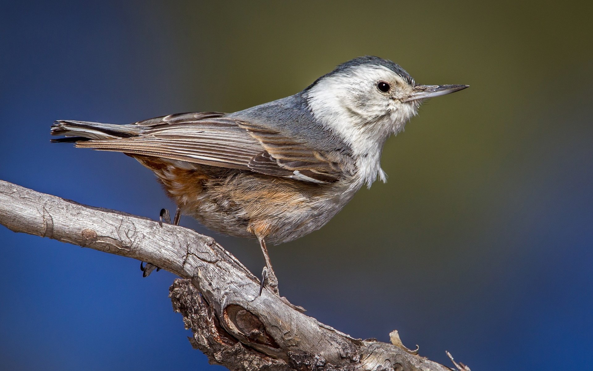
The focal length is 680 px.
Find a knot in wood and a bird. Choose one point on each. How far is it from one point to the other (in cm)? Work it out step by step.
Knot in wood: at (247, 326), depth ≈ 19.7 cm
Bird: at (270, 154), depth ≈ 22.1 cm
Difference across the image ≈ 5.2 cm
Depth difference = 22.1 - 19.7 = 2.4 cm
Distance = √(difference across the image² + depth difference²) = √(5.2² + 2.4²) = 5.7 cm
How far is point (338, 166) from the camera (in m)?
0.23
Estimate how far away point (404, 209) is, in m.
0.29
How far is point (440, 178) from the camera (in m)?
0.28
